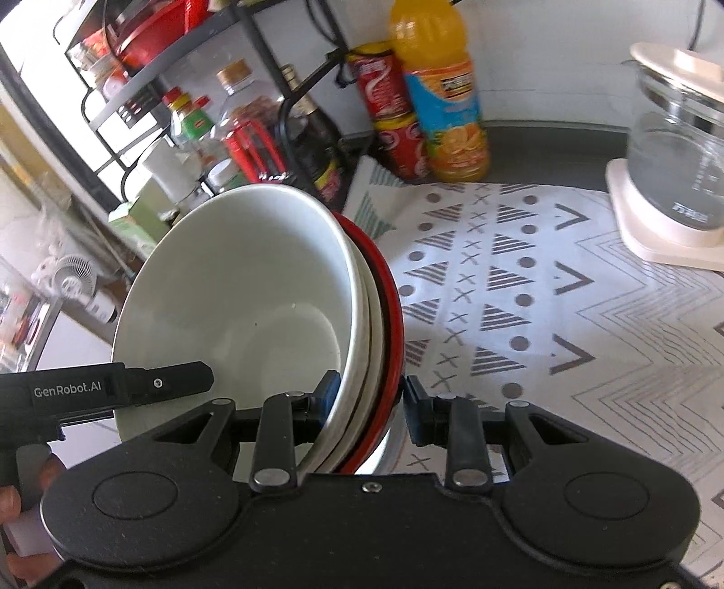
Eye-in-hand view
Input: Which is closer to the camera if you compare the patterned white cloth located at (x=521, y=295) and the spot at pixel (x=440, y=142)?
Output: The patterned white cloth located at (x=521, y=295) is closer to the camera.
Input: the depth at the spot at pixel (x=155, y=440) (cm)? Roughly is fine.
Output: 6 cm or so.
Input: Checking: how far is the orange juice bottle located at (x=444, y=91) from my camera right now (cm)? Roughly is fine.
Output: Around 32 cm.
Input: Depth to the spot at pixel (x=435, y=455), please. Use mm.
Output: The camera is 261 mm from the spot at pixel (x=435, y=455).
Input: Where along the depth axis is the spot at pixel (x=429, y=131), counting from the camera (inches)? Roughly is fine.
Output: The depth is 15 in.
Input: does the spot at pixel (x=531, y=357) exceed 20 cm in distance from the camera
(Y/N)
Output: Y
